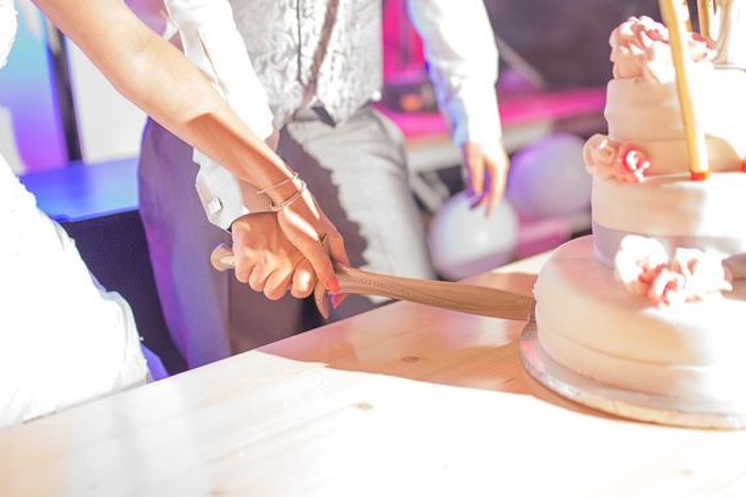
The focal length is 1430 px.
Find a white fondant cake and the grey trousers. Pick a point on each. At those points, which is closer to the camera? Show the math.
White fondant cake: at (693, 245), depth ≈ 124.0 cm
Grey trousers: at (338, 187), depth ≈ 199.1 cm
Comparison: 124.0 < 199.1
Closer: white fondant cake
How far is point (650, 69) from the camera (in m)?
1.254
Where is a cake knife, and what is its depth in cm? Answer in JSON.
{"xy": [414, 292], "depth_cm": 143.5}
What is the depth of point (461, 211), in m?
2.642
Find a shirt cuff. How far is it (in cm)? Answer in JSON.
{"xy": [226, 194], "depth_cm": 163.4}
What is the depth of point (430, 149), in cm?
258.2
